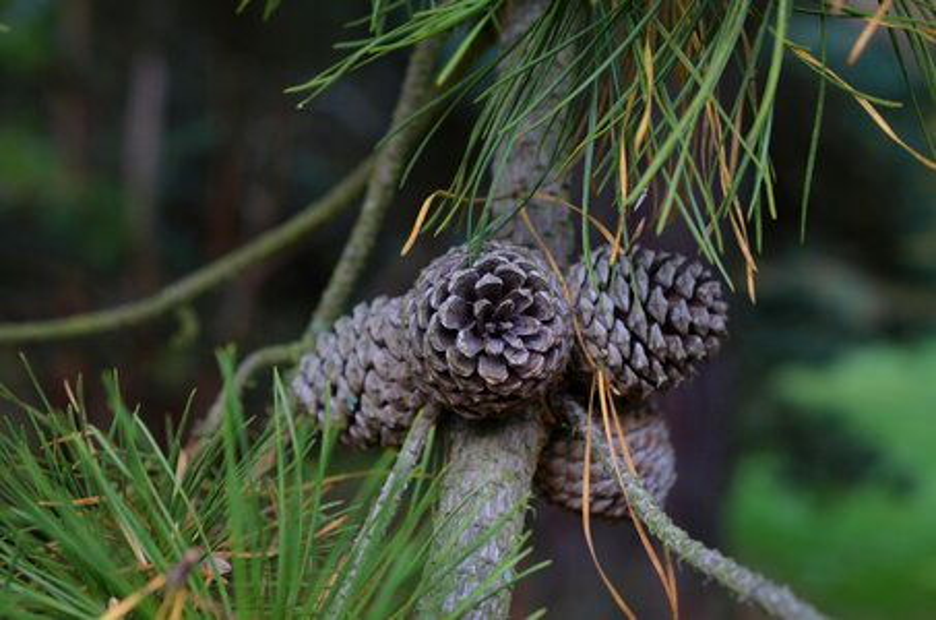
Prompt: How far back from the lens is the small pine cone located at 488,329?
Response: approximately 59.0 cm

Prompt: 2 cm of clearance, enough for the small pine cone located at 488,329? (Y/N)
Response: N

